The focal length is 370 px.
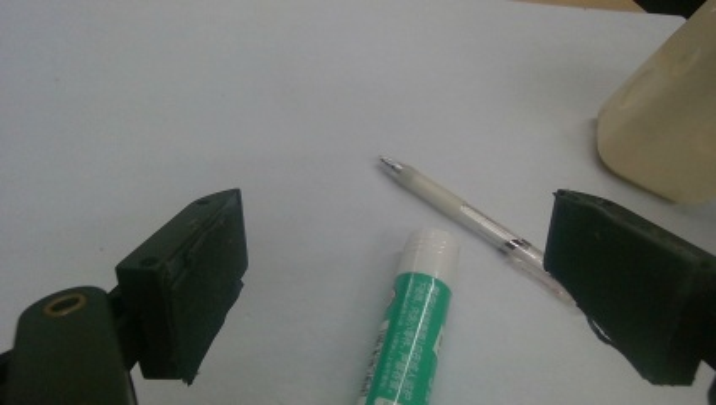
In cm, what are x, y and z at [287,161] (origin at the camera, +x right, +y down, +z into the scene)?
(-3.7, -2.2, 20.0)

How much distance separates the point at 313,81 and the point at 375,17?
114 millimetres

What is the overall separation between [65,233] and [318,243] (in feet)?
0.349

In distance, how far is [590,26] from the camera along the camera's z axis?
42.3cm

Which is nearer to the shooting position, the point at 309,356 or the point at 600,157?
the point at 309,356

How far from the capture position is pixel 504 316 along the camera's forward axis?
0.178 m

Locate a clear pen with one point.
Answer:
[463, 216]

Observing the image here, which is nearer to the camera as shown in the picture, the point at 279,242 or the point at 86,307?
the point at 86,307

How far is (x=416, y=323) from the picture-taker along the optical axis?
13.9 centimetres

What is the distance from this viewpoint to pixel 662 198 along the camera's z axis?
26.4cm

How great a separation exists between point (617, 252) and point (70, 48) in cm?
27.5

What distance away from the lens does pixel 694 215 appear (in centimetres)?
26.3

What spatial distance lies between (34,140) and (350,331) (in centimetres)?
17.2

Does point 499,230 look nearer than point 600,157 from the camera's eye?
Yes

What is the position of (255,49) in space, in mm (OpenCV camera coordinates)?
(-68, -103, 247)

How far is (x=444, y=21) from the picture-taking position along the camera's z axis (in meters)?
0.338

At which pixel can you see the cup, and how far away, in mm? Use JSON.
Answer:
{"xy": [667, 118], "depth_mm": 221}

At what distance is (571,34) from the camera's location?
39.5 cm

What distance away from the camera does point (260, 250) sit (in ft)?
0.548

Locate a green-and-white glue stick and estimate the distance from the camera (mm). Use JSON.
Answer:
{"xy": [411, 324], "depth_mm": 139}
